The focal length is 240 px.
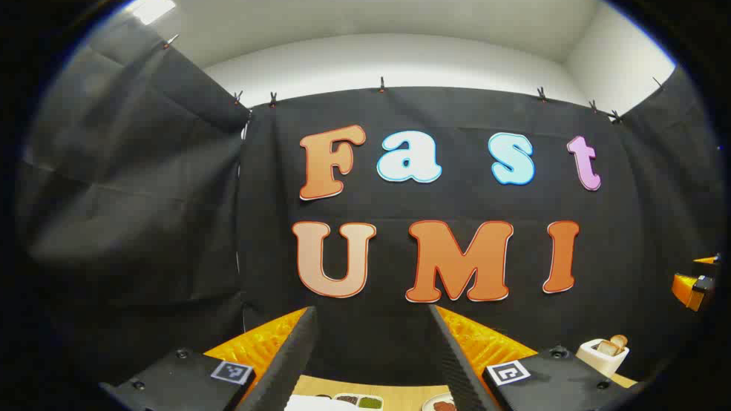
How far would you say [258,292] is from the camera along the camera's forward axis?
2.844ft

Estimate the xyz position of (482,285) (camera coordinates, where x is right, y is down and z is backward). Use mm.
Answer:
(385, 298, -677)

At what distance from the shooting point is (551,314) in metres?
0.582

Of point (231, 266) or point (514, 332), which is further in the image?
point (231, 266)

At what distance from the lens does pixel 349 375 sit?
69.2 cm

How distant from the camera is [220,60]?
151.1 centimetres

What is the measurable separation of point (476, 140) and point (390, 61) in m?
0.844

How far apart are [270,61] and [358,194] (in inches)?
55.17

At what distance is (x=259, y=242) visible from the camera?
35.59 inches

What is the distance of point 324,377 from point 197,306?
58.9 cm

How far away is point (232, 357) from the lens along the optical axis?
0.073 m

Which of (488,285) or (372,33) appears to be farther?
(372,33)

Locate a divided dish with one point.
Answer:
(360, 403)

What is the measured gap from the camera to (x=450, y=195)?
780 mm

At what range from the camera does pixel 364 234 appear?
0.807 meters

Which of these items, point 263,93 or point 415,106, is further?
point 263,93

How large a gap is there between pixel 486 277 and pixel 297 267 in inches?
26.98

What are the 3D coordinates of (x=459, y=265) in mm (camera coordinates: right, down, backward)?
(305, 223, -709)
